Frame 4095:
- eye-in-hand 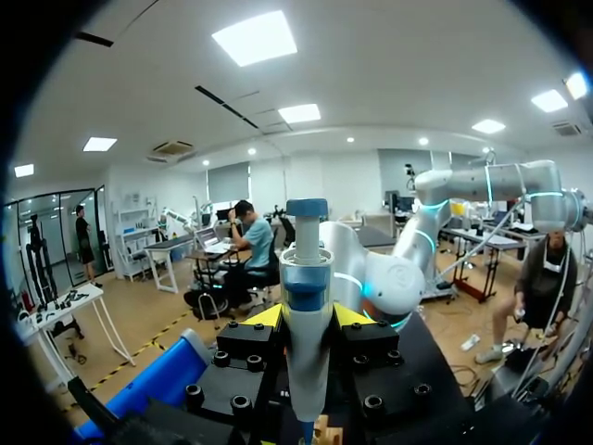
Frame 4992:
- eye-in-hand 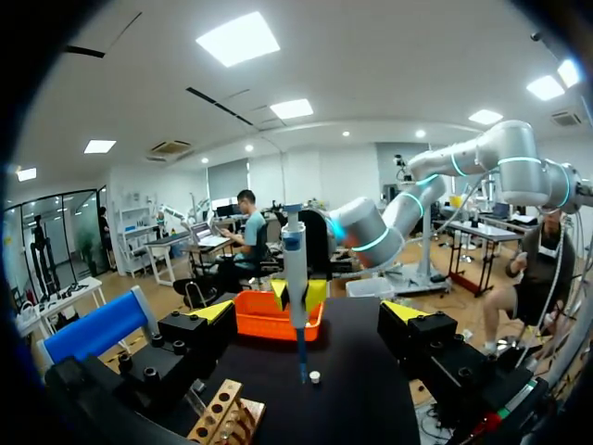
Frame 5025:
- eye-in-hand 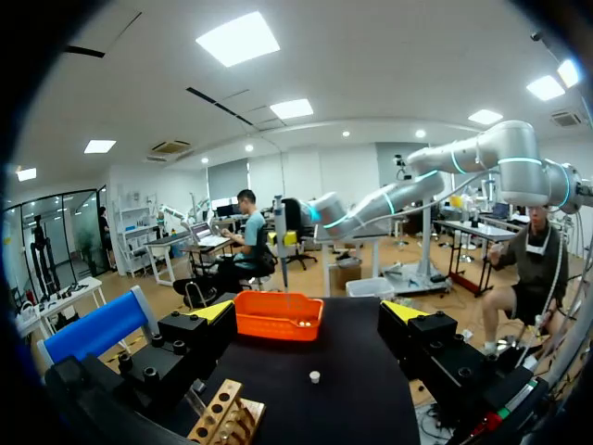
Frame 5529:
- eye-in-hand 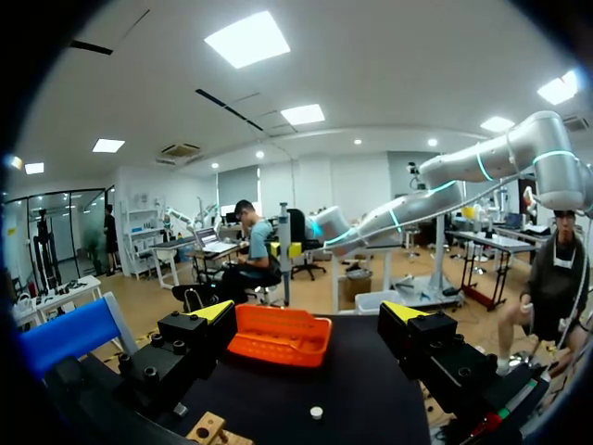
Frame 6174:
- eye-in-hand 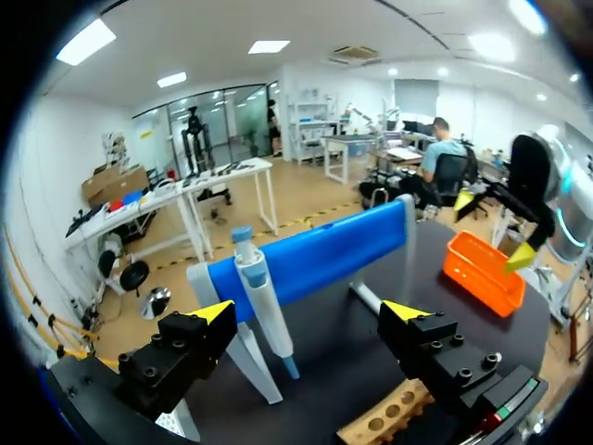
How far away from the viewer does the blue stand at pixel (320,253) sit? 0.21 m
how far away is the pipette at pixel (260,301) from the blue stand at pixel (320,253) 0.09 m
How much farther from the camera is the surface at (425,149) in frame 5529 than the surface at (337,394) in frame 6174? 3.90 m
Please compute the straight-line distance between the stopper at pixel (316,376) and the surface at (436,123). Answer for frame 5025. 4.48 m
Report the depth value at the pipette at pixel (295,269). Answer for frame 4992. 0.20 m
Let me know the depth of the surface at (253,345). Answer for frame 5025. 0.49 m
